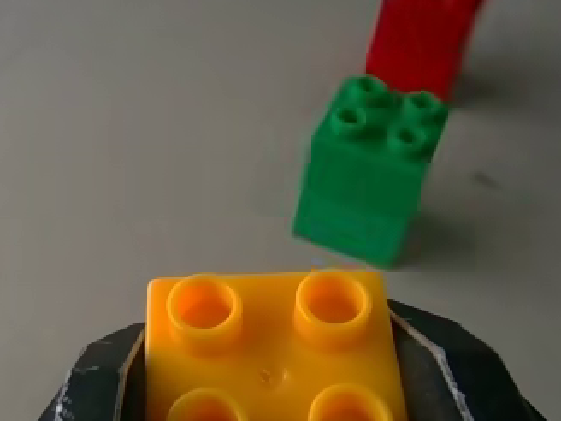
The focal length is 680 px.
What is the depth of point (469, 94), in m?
0.23
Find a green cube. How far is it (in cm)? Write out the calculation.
Position in the image: (375, 141)
Endpoints: (340, 251), (391, 89)
Apparent size = √((391 − 340)² + (251 − 89)²) = 170 px
True size ≈ 4.6 cm
Depth = focal length × true size ÷ apparent size = 680 × 4.6 ÷ 170 = 18.4 cm
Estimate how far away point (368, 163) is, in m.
0.17
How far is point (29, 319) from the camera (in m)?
0.17
